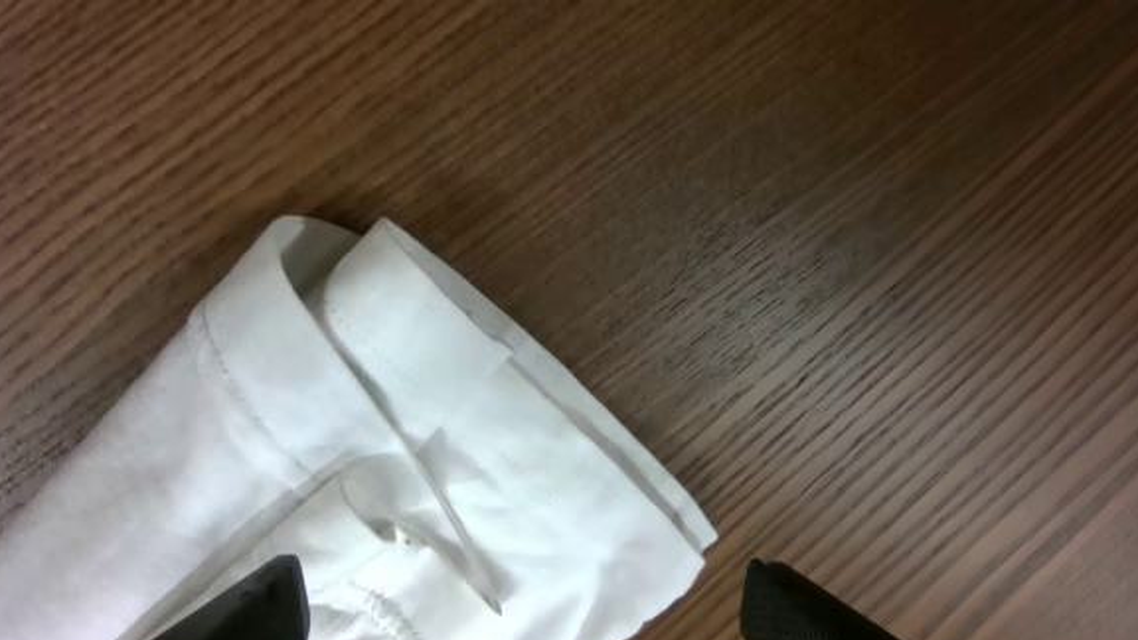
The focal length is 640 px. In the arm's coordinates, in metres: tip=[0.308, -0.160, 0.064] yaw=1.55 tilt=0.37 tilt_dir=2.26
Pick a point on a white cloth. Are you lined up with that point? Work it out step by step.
White cloth: pixel (354, 431)
Where the gripper would land: (459, 437)
Offset right in the picture ≈ -0.026 m
Offset up in the picture ≈ 0.003 m
Picture right, in the arm's axes = (cos(yaw), sin(yaw)) = (cos(1.55), sin(1.55)) = (0.021, 1.000)
Picture up, in the arm's axes = (-sin(yaw), cos(yaw)) = (-1.000, 0.021)
Move = offset right · picture right + offset up · picture up = -0.026 · (0.021, 1.000) + 0.003 · (-1.000, 0.021) = (-0.004, -0.026) m
Target = tip + move = (0.308, -0.160) + (-0.004, -0.026) = (0.304, -0.186) m
Length of the move = √((-0.004)² + (-0.026)²) = 0.026 m
Lined up (within 0.02 m)? 0.026 ≥ 0.02, so no
